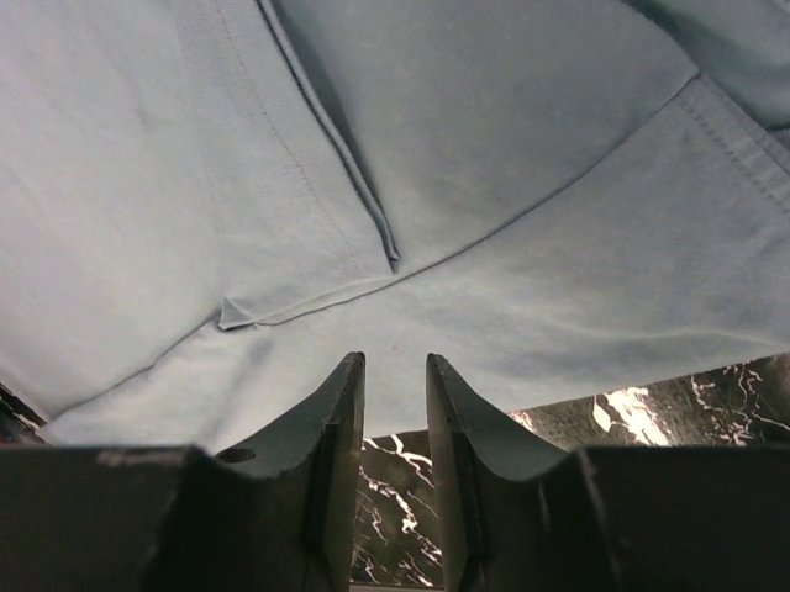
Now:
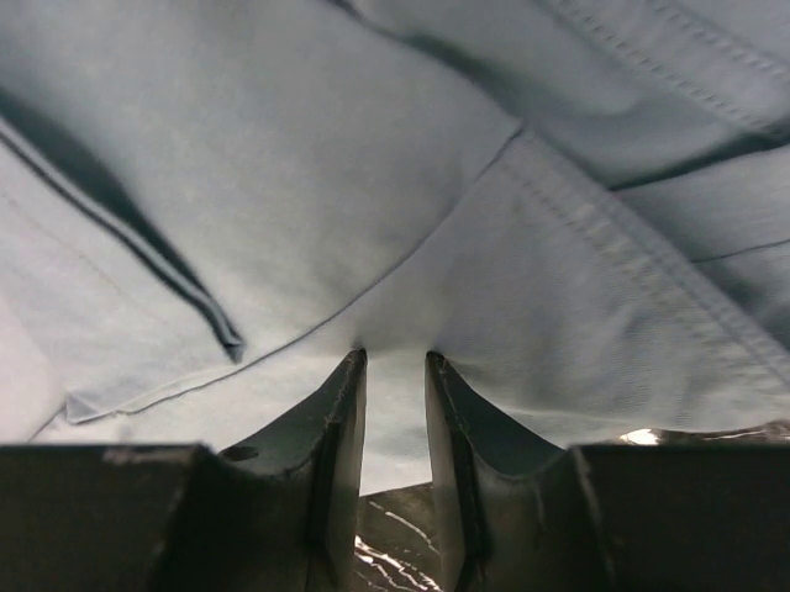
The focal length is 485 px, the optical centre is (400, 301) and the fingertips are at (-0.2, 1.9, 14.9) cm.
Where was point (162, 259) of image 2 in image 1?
[359, 174]
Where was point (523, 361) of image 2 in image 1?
[658, 283]
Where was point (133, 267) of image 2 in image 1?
[337, 177]
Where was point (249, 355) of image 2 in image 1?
[402, 271]
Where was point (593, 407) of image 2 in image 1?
[719, 323]
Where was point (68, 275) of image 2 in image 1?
[278, 183]
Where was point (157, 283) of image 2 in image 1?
[351, 194]
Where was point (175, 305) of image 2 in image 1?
[357, 217]
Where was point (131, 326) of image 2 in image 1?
[309, 235]
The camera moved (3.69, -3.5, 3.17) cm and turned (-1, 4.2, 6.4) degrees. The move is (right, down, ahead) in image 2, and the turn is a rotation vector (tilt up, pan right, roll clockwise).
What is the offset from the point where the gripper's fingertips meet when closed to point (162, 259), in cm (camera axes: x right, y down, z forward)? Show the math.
In image 1: (359, 174)
Lens distortion: small
Corrected for the turn = (359, 174) rotated by (1, -4.2, -6.4) degrees = (308, 171)
Parallax in x = 308 - 162 = 146 px
Pixels from centre = 308 - 400 = -92 px
Depth = (focal length * move right - pixels from centre * move ahead) / parallax = (485 * 3.69 - (-92) * 3.17) / 146 = (1789.65 - (-291.64)) / 146 = 2081.29 / 146 = 14.3 cm
Right of the camera = (x - centre x) * depth / focal length = (162 - 400) * 14.3 / 485 = -7.0 cm
Down from the camera = (y - centre y) * depth / focal length = (259 - 301) * 14.3 / 485 = -1.2 cm
Offset = (right, down, depth) - fingertips = (-7.0, -1.2, 14.3) - (-0.2, 1.9, 14.9) = (-6.8, -3.1, -0.6) cm
Between the fingers? no
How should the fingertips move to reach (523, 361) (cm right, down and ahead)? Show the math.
In image 1: (658, 283)
Lens distortion: small
Corrected for the turn = (658, 283) rotated by (1, -4.2, -6.4) degrees = (610, 250)
Parallax in y = 250 - 361 = -111 px
Pixels from centre = 250 - 301 = -51 px
Depth = (focal length * move down - pixels from centre * move ahead) / parallax = (485 * (-3.5) - (-51) * 3.17) / (-111) = (-1697.5 - (-161.67)) / (-111) = -1535.83 / (-111) = 13.8 cm
Right of the camera = (x - centre x) * depth / focal length = (523 - 400) * 13.8 / 485 = 3.5 cm
Down from the camera = (y - centre y) * depth / focal length = (361 - 301) * 13.8 / 485 = 1.7 cm
Offset = (right, down, depth) - fingertips = (3.5, 1.7, 13.8) - (-0.2, 1.9, 14.9) = (3.7, -0.2, -1.1) cm
Between the fingers? maybe
